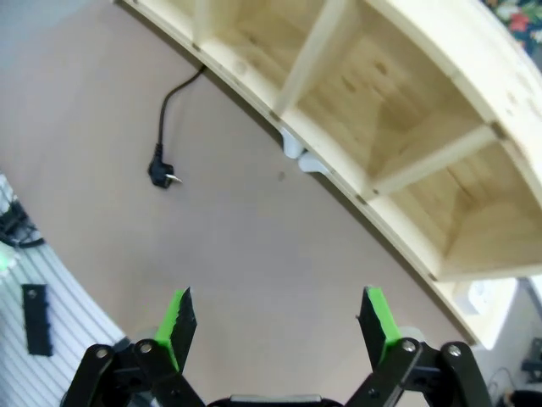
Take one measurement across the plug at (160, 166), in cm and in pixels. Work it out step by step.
Physical span ≈ 3.5 cm
Endpoints: (148, 174), (168, 163)
Span in pixels = √((168 − 148)² + (174 − 163)²) = 23 px
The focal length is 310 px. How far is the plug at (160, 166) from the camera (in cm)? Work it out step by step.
Depth = focal length × physical span / span in pixels = 310 × 3.5 / 23 = 47.2 cm
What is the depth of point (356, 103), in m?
0.499
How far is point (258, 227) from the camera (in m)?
0.484
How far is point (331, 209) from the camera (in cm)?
52.2
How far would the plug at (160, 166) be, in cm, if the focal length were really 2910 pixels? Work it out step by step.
Depth = focal length × physical span / span in pixels = 2910 × 3.5 / 23 = 442.8 cm
